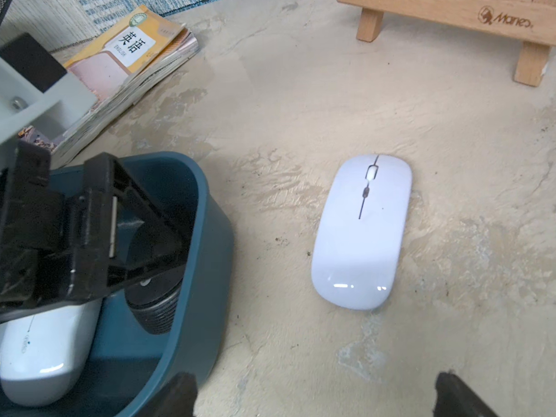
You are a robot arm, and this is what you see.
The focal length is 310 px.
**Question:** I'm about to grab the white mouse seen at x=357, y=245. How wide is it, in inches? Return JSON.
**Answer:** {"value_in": 2.2}

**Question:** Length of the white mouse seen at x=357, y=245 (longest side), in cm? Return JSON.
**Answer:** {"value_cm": 10.7}

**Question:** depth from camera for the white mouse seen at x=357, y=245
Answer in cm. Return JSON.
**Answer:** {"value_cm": 20.0}

